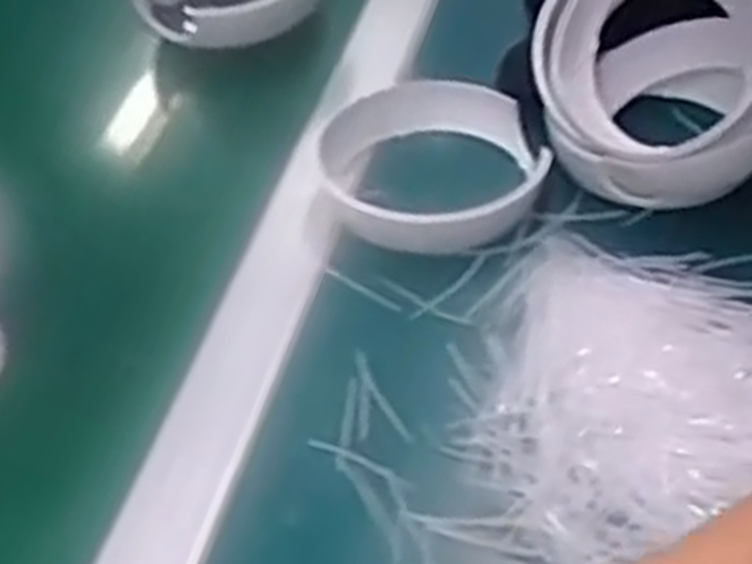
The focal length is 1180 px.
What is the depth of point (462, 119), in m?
0.60
